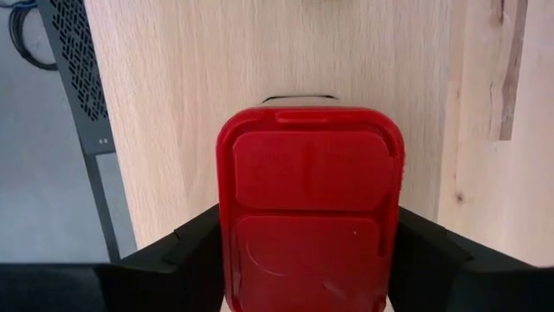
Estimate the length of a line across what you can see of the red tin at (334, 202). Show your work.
True span ≈ 4.7 cm
Edges: (220, 202), (399, 202)
Span in pixels = 399 - 220 = 179 px
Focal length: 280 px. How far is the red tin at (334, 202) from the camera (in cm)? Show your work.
Depth = focal length × true span / span in pixels = 280 × 4.7 / 179 = 7.4 cm
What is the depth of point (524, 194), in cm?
26.6
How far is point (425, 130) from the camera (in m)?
0.14
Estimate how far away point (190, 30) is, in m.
0.15
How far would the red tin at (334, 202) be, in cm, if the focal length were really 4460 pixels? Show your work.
Depth = focal length × true span / span in pixels = 4460 × 4.7 / 179 = 117.1 cm
